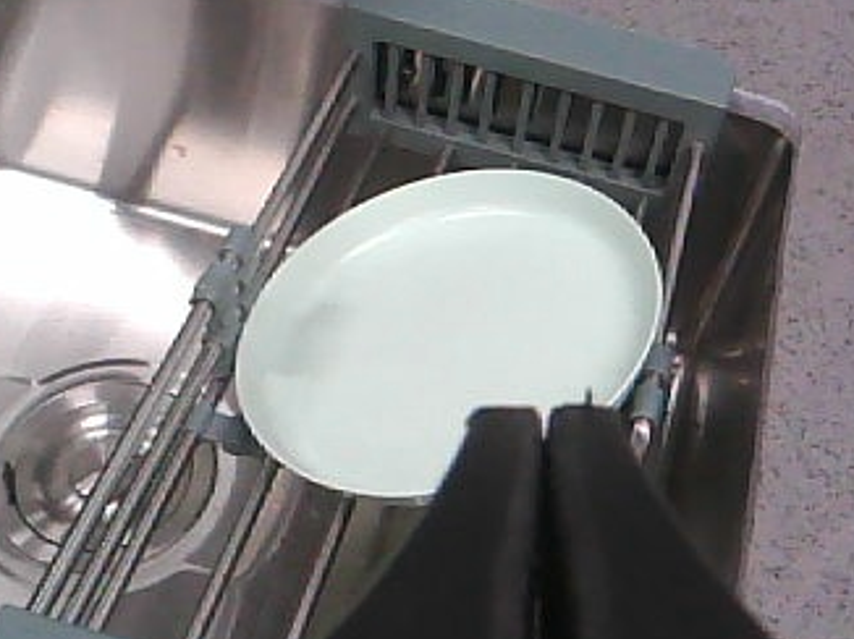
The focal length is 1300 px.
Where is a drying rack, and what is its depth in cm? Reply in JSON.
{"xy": [454, 79], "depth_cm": 64.2}
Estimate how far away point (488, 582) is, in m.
0.085
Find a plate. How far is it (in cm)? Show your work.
Location: (459, 294)
Edges: (249, 421), (639, 229)
Span in the image = √((639 - 249)² + (421 - 229)²) = 435 px
Real span ≈ 18.0 cm
Distance from the camera = focal length · real span / span in the image = 1300 · 18.0 / 435 = 53.8 cm
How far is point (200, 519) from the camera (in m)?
0.600
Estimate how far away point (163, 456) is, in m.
0.492
